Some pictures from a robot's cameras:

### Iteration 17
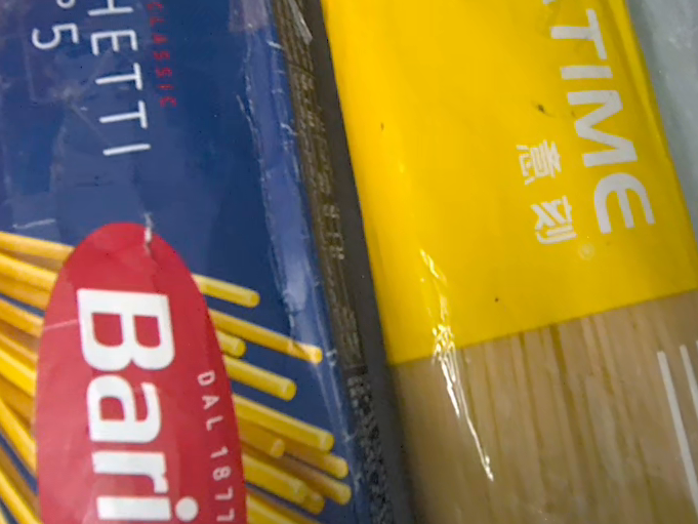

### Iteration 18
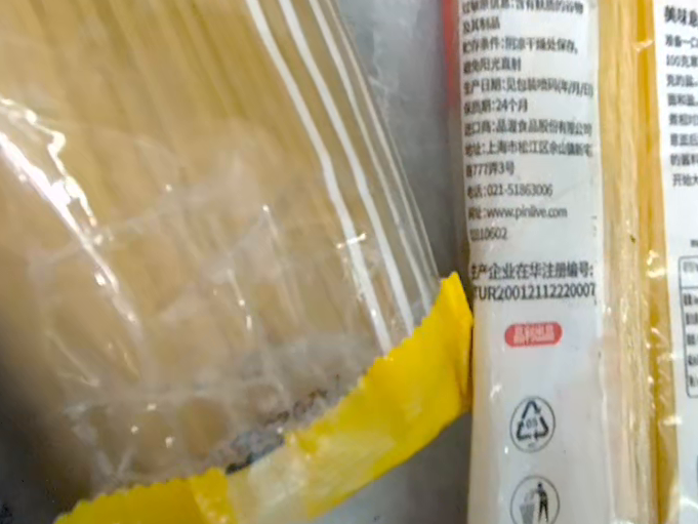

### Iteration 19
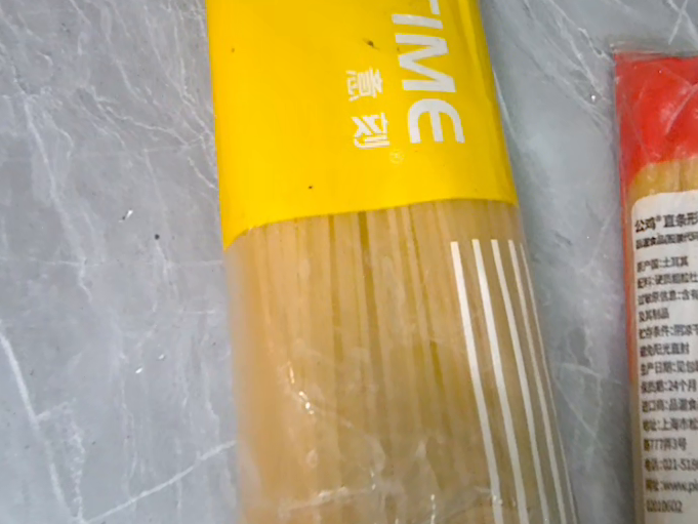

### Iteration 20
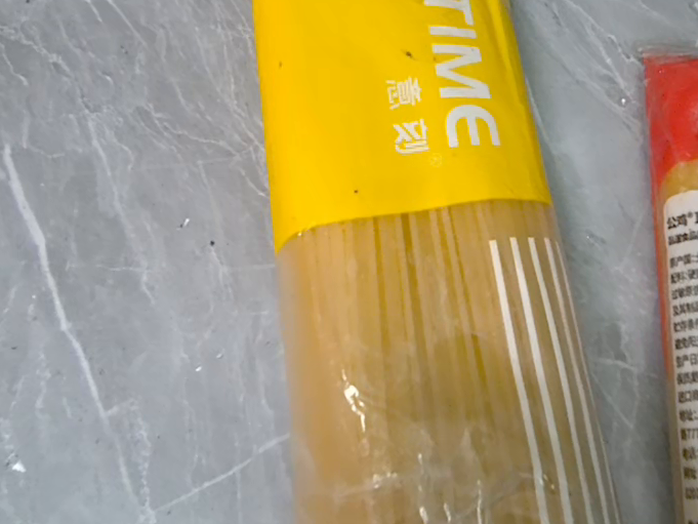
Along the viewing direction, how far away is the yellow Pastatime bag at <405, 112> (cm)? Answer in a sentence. The depth at the yellow Pastatime bag at <405, 112> is 19.1 centimetres.
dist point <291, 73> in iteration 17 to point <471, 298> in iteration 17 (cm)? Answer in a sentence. The Euclidean distance from point <291, 73> in iteration 17 to point <471, 298> in iteration 17 measures 6.1 centimetres.
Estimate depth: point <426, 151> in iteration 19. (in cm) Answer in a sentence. The image puts point <426, 151> in iteration 19 at a depth of 18.0 centimetres.
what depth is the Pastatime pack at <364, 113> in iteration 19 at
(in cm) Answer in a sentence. The Pastatime pack at <364, 113> in iteration 19 lies at roughly 18.4 centimetres from the camera.
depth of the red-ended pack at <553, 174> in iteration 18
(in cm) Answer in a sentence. From the lens, the red-ended pack at <553, 174> in iteration 18 is about 14.7 centimetres away.
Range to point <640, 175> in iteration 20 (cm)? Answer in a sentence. The estimated depth of point <640, 175> in iteration 20 from the camera is 21.0 centimetres.
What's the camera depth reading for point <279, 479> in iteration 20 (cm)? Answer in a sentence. The depth at point <279, 479> in iteration 20 is 20.0 centimetres.
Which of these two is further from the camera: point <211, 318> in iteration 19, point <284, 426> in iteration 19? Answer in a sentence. Between point <211, 318> in iteration 19 and point <284, 426> in iteration 19, the one lying at greater depth is point <211, 318> in iteration 19.
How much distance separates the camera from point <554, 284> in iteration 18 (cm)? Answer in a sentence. The estimated depth of point <554, 284> in iteration 18 from the camera is 14.7 centimetres.
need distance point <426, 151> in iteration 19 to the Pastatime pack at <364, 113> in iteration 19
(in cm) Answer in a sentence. The distance of point <426, 151> in iteration 19 from the Pastatime pack at <364, 113> in iteration 19 is about 1.9 centimetres.
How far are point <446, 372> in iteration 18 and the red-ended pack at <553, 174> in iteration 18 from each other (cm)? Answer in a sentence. The distance separating point <446, 372> in iteration 18 and the red-ended pack at <553, 174> in iteration 18 is roughly 4.6 centimetres.
